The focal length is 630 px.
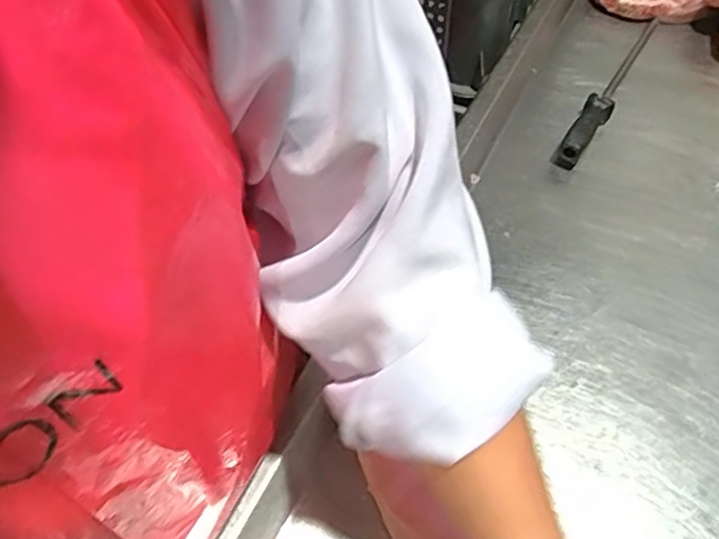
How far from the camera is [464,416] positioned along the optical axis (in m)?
0.33

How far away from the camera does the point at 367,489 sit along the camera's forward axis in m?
0.52

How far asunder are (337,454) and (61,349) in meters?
0.34

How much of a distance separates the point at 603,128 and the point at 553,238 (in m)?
0.22

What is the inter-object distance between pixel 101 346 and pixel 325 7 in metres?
0.17

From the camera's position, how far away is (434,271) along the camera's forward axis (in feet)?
1.10

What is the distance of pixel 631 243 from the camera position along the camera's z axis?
2.291 ft

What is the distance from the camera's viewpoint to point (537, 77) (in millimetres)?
872

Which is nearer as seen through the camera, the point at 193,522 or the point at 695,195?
the point at 193,522

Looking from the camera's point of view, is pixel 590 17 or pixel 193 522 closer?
pixel 193 522

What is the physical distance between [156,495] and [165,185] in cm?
16.5

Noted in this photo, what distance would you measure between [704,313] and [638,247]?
97mm

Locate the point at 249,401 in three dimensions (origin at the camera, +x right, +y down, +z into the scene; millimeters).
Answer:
(-62, 73, 361)

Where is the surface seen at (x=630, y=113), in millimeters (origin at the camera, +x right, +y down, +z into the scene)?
(370, -214, 843)

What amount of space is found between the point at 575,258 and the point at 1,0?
2.028 ft

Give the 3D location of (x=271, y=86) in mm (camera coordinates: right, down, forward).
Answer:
(-38, -80, 267)

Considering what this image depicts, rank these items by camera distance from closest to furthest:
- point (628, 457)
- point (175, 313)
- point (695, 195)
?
point (175, 313)
point (628, 457)
point (695, 195)

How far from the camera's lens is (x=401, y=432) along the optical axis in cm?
34.8

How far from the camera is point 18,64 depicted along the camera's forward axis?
18.1 centimetres

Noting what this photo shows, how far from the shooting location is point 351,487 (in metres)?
0.52

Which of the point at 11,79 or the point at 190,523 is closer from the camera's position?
the point at 11,79

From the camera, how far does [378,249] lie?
0.33 metres

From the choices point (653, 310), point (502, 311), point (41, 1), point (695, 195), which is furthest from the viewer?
point (695, 195)
